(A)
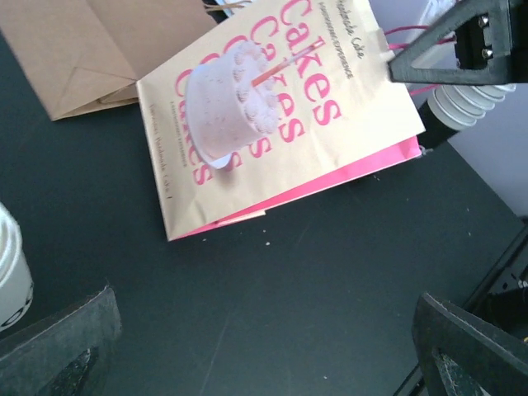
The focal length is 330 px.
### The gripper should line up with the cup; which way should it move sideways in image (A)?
left

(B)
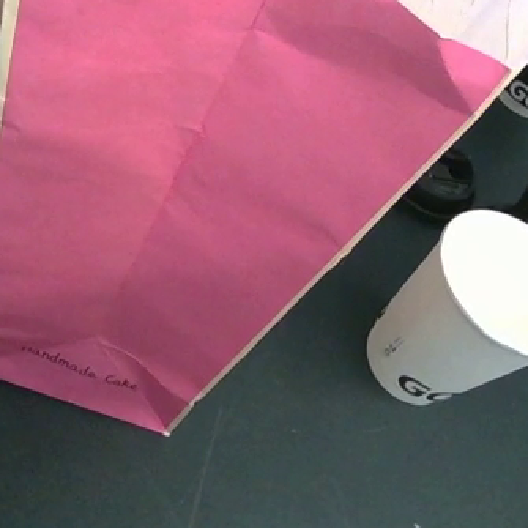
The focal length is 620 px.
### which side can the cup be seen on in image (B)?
right

